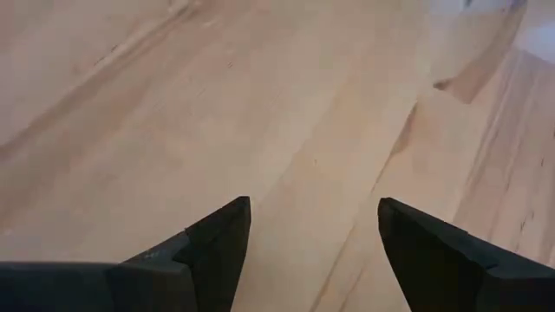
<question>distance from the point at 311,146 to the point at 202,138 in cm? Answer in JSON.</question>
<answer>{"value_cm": 6.0}</answer>
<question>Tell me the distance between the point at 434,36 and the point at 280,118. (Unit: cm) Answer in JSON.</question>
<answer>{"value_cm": 13.6}</answer>
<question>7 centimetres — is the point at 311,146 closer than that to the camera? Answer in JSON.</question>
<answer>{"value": false}</answer>
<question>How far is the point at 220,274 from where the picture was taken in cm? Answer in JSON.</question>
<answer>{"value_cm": 7.7}</answer>
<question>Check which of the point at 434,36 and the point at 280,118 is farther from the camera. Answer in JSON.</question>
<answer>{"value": "point at 434,36"}</answer>
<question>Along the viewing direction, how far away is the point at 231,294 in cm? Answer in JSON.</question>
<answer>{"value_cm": 8.6}</answer>
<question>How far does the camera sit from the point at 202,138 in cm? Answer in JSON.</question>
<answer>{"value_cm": 15.4}</answer>
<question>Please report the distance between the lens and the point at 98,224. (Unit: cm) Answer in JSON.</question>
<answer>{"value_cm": 13.1}</answer>
